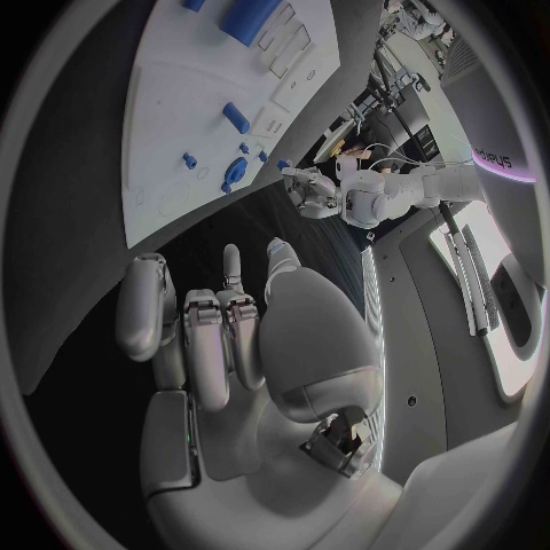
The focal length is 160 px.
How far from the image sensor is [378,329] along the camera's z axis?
149.2cm

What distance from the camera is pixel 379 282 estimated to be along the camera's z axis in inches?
77.52

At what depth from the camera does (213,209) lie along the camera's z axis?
39.7 centimetres

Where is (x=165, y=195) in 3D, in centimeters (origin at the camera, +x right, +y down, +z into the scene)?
(-16.2, -9.8, 19.2)

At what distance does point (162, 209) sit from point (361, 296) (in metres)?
2.290

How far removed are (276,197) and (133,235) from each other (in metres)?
1.214

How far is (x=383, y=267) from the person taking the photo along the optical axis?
2.094 metres

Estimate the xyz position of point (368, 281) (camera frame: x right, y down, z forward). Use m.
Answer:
(1.574, 0.088, 2.206)

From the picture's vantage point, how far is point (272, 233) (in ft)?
3.290

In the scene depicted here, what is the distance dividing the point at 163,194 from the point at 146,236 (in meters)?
0.075

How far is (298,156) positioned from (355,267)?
2.073 metres

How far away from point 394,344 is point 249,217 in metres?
1.673

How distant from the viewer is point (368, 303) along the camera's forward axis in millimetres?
1903

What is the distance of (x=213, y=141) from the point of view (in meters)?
0.185

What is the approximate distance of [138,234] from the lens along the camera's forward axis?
7.50 inches

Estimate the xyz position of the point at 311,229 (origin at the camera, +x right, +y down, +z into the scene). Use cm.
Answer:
(41.4, -37.2, 154.0)

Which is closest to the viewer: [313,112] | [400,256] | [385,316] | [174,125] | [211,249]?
[174,125]

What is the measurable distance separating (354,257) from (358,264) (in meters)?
0.122

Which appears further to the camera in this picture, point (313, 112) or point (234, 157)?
point (313, 112)

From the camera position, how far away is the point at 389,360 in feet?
3.852

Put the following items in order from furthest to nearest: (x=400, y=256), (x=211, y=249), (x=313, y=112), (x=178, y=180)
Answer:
1. (x=400, y=256)
2. (x=211, y=249)
3. (x=313, y=112)
4. (x=178, y=180)

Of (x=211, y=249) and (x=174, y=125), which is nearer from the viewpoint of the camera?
(x=174, y=125)

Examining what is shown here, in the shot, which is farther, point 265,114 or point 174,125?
point 265,114
